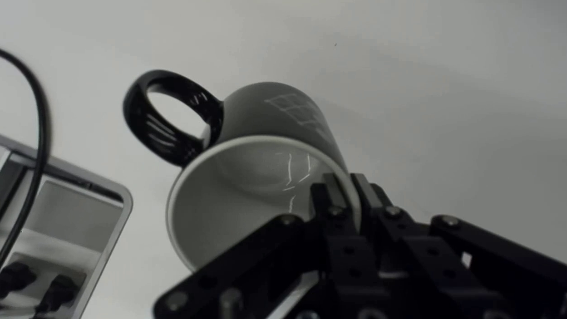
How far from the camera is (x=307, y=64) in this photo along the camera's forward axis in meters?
0.326

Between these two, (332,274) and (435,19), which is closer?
(332,274)

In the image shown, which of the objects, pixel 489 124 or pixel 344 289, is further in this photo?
pixel 489 124

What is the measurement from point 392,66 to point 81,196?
314 mm

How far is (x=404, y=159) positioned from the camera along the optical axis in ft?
1.026

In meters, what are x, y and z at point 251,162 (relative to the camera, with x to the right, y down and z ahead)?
(-0.020, 0.002, 0.212)

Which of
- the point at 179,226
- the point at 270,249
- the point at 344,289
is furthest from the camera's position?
the point at 179,226

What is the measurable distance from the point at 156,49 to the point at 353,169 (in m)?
0.220

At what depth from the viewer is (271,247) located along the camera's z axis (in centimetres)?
10.6

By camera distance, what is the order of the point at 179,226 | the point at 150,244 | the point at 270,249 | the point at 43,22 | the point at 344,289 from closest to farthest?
the point at 344,289 → the point at 270,249 → the point at 179,226 → the point at 150,244 → the point at 43,22

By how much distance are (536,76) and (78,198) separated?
451 mm

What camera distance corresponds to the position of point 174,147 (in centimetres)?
15.3

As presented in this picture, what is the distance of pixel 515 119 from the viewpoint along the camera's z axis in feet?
1.066

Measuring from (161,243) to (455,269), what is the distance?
25.4 centimetres

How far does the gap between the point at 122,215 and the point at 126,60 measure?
14.6 cm

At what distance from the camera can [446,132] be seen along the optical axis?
319mm

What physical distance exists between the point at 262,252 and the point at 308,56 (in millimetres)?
262

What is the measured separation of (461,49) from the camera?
336 millimetres

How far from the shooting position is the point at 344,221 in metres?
0.123

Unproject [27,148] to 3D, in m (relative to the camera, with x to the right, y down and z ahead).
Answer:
(-0.230, -0.010, 0.299)

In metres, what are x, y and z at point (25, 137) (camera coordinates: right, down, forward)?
(-0.233, -0.020, 0.301)

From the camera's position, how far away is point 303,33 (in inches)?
13.06

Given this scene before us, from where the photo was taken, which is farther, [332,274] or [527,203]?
[527,203]
